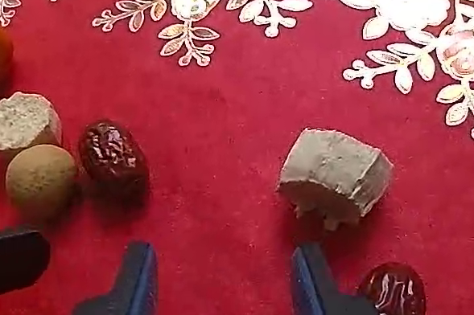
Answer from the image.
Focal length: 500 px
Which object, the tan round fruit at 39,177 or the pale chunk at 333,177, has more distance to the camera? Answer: the tan round fruit
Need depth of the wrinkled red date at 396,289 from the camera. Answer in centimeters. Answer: 11.6 centimeters
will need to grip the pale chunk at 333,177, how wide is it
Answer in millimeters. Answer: 28 millimeters
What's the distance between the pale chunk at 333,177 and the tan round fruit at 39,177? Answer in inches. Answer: 3.6 inches
